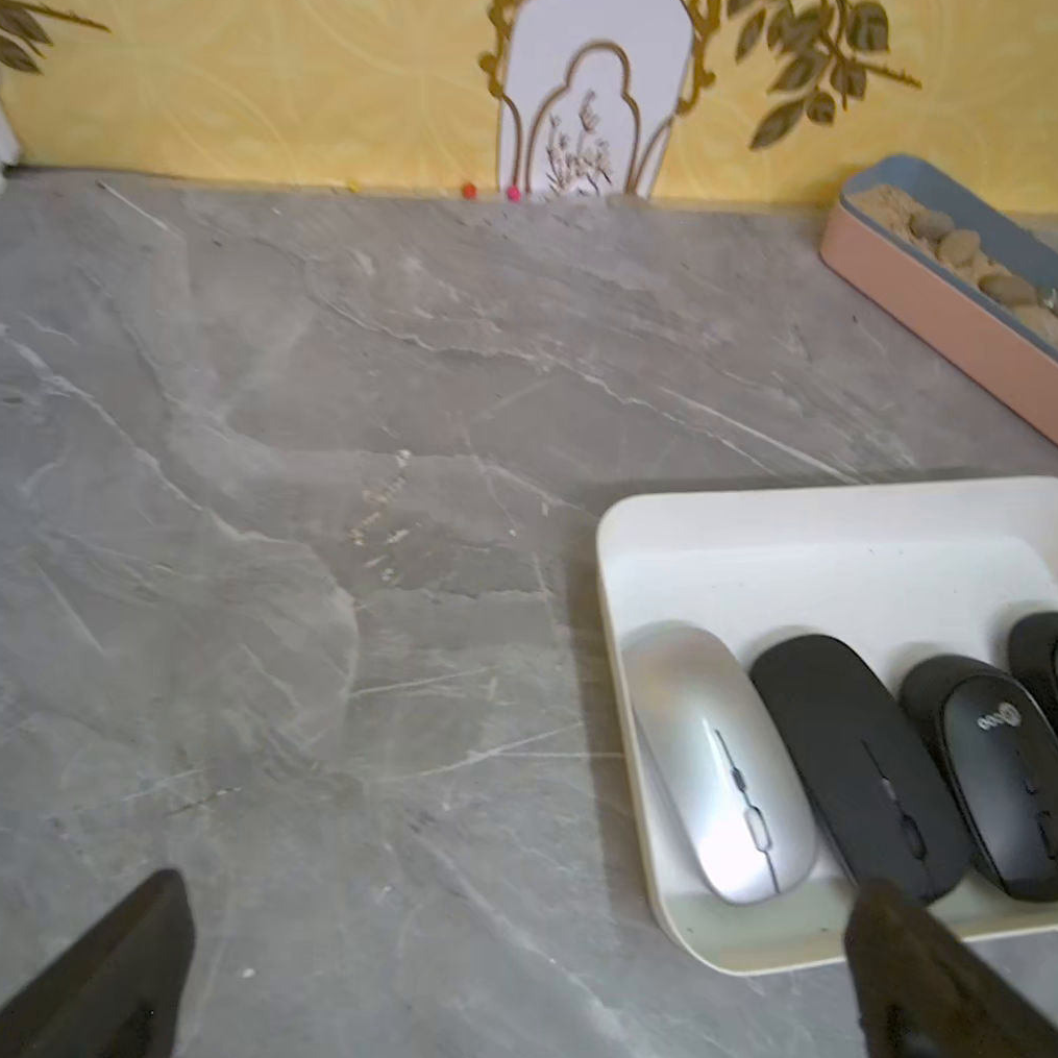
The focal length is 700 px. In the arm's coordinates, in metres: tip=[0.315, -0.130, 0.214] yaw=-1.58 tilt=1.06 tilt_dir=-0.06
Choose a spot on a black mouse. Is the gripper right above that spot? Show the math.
Black mouse: pixel (882, 802)
Going straight down, the gripper lands at: (458, 980)
Offset right in the picture: about 0.174 m
Offset up in the picture: about 0.059 m
Picture right, in the arm's axes = (cos(yaw), sin(yaw)) = (cos(-1.58), sin(-1.58)) = (-0.009, -1.000)
Picture up, in the arm's axes = (-sin(yaw), cos(yaw)) = (1.000, -0.009)
Move = offset right * picture right + offset up * picture up = 0.174 * (-0.009, -1.000) + 0.059 * (1.000, -0.009) = (0.057, -0.175) m
Target = tip + move = (0.315, -0.130) + (0.057, -0.175) = (0.372, -0.305) m
Length of the move = sqrt(0.057^2 + (-0.175)^2) = 0.184 m
Lined up (within 0.02 m)? 0.184 >= 0.02, so no
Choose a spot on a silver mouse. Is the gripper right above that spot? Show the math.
Silver mouse: pixel (715, 749)
Going straight down, the gripper lands at: (458, 980)
Offset right in the picture: about 0.106 m
Offset up in the picture: about 0.078 m
Picture right, in the arm's axes = (cos(yaw), sin(yaw)) = (cos(-1.58), sin(-1.58)) = (-0.009, -1.000)
Picture up, in the arm's axes = (-sin(yaw), cos(yaw)) = (1.000, -0.009)
Move = offset right * picture right + offset up * picture up = 0.106 * (-0.009, -1.000) + 0.078 * (1.000, -0.009) = (0.077, -0.107) m
Target = tip + move = (0.315, -0.130) + (0.077, -0.107) = (0.392, -0.237) m
Length of the move = sqrt(0.077^2 + (-0.107)^2) = 0.132 m
Lined up (within 0.02 m)? 0.132 >= 0.02, so no
